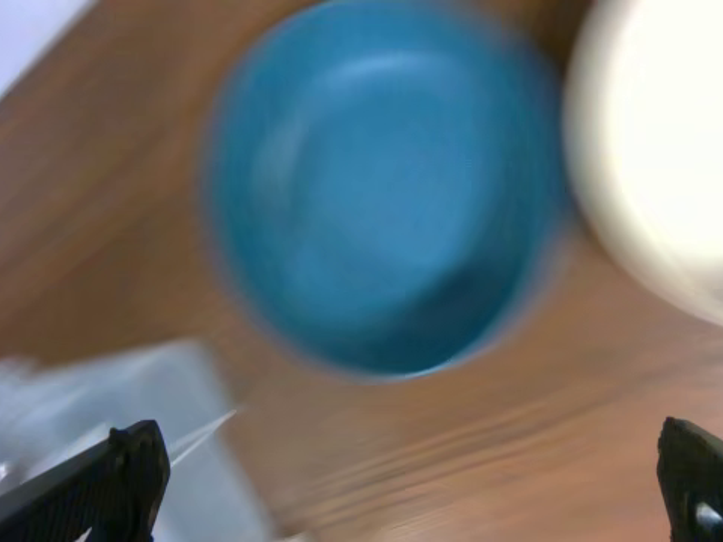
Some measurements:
Relative to the end effector, the blue bowl at (386,178) falls on the left.
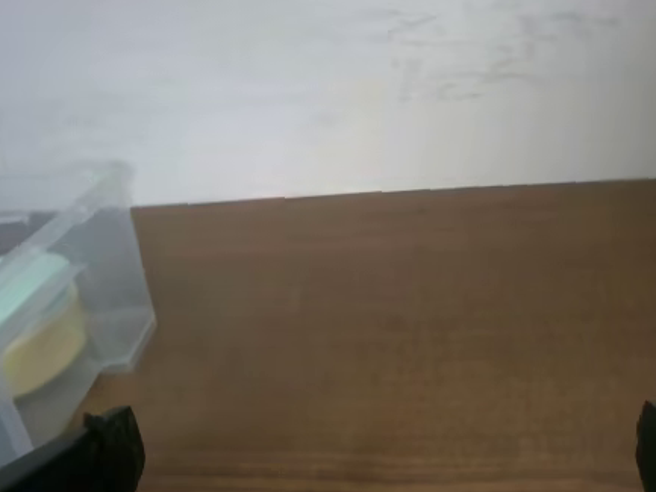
Relative to the end effector, the container at (26,317) falls on the left.
